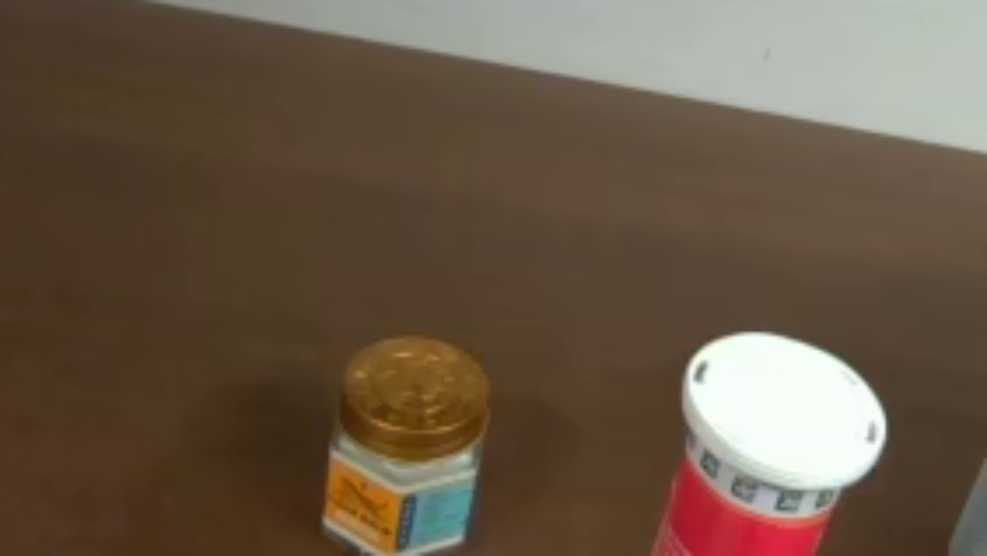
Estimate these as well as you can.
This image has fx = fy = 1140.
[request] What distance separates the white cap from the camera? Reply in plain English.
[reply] The white cap appears at a camera distance of 180 millimetres.
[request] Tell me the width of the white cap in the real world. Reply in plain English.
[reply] From the image, the width of the white cap is estimated at 33 millimetres.
